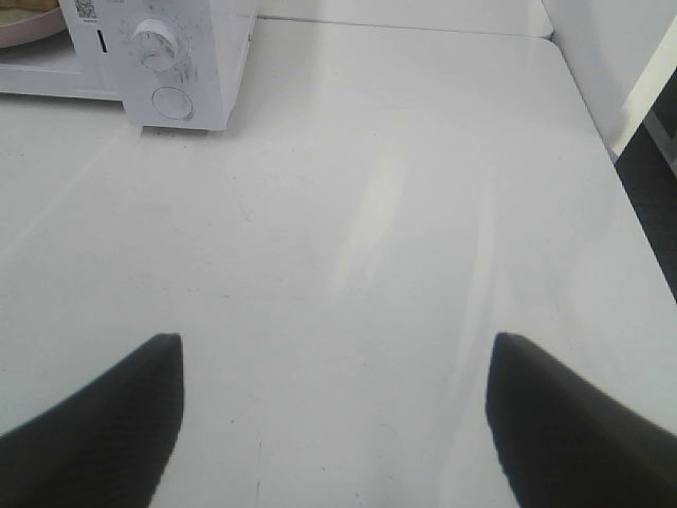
Judging by the image, how wide do you think the round button @ (172, 103) is? No need to be exact. Write numbers in words.
=> thirty-six millimetres
For this image, determine the depth of the round button @ (172, 103). No need to be exact. Write numbers in words.
=> four hundred eighty-seven millimetres
